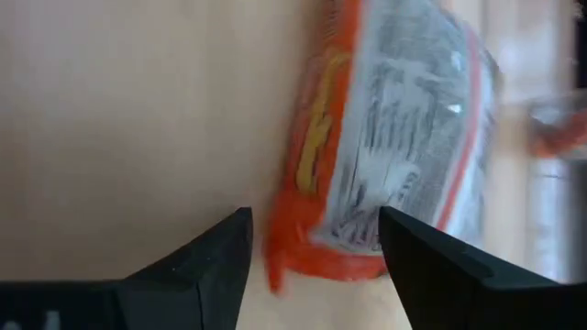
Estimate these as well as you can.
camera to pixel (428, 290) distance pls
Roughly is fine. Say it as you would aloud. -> seven centimetres
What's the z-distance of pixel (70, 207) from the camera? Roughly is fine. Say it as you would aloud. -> eight centimetres
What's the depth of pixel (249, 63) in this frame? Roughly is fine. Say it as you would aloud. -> eleven centimetres
